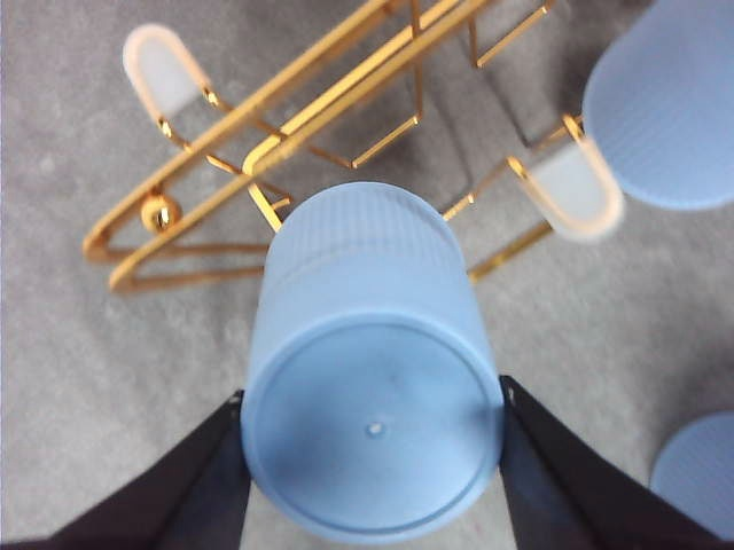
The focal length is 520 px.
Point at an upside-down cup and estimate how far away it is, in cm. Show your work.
Location: (373, 418)
Edge pixels: (250, 363), (493, 363)
Apparent size = 493 - 250 = 243 px
True size: about 4.9 cm
Depth = focal length * true size / apparent size = 520 * 4.9 / 243 = 10.5 cm
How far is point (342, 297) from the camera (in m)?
0.104
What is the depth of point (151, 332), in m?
0.319
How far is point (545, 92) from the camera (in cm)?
27.4
